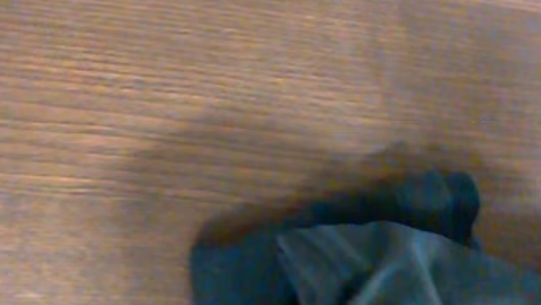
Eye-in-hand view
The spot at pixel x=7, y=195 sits 7.9 in from the camera.
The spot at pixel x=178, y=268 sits 9.0 in from the camera.
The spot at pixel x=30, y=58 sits 7.9 in from the camera.
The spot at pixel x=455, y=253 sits 8.8 in from the camera.
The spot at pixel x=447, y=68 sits 10.5 in from the camera.
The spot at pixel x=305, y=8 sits 9.4 in from the camera.
